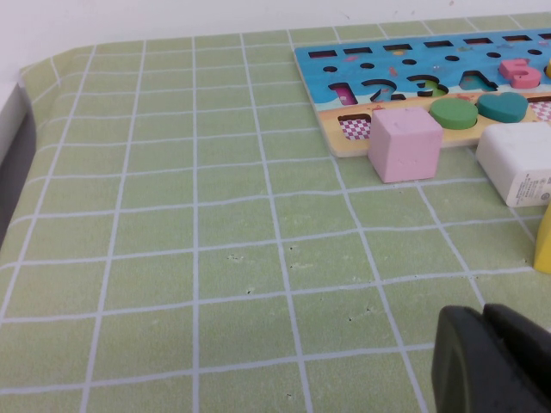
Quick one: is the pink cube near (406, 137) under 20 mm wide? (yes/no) no
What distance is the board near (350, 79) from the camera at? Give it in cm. It's 45.5 cm away.
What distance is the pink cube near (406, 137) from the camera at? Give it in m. 0.326 m.
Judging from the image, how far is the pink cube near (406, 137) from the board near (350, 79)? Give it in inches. About 5.8 in apart.
